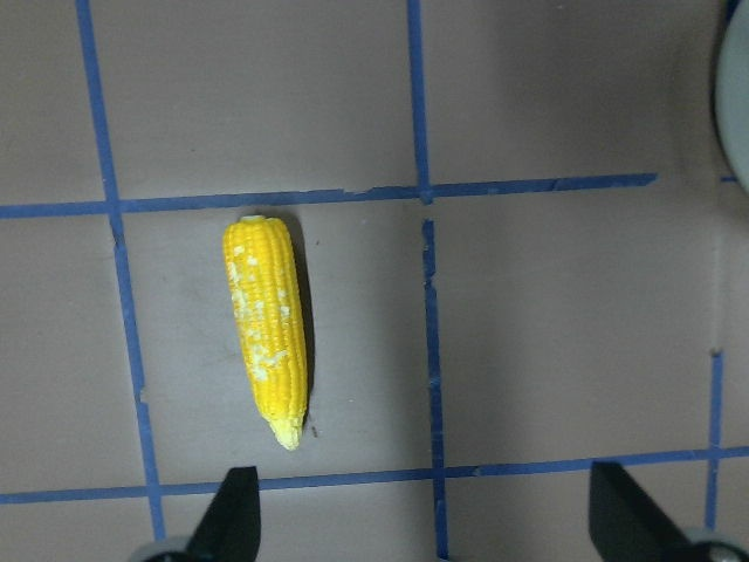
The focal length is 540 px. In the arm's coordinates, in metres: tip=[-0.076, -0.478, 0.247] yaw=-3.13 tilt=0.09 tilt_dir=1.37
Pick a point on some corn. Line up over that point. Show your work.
Corn: at (259, 256)
Where the gripper would land: (400, 293)
Offset right in the picture ≈ -0.100 m
Offset up in the picture ≈ 0.033 m
Picture right, in the arm's axes = (cos(yaw), sin(yaw)) = (cos(-3.13), sin(-3.13)) = (-1.000, -0.012)
Picture up, in the arm's axes = (-sin(yaw), cos(yaw)) = (0.012, -1.000)
Move = offset right * picture right + offset up * picture up = -0.100 * (-1.000, -0.012) + 0.033 * (0.012, -1.000) = (0.100, -0.032) m
Goal = tip + move = (-0.076, -0.478) + (0.100, -0.032) = (0.024, -0.510) m
Distance to move = sqrt(0.100^2 + (-0.032)^2) = 0.105 m
Lined up already (within 0.02 m)? 0.105 >= 0.02, so no
